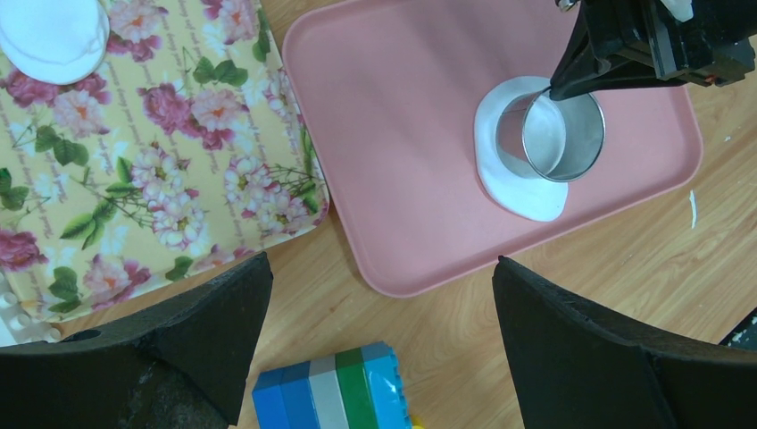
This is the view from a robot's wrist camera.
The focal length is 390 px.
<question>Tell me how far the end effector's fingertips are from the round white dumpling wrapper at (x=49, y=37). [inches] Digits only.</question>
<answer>10.9</answer>
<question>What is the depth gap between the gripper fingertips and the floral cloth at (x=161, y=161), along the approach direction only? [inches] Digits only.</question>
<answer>4.8</answer>
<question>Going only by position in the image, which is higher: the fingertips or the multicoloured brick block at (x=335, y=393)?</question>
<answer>the fingertips</answer>
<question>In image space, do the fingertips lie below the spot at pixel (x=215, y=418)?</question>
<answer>no</answer>
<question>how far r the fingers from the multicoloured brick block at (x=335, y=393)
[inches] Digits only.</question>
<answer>6.2</answer>
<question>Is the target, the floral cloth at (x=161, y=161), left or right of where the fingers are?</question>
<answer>left</answer>
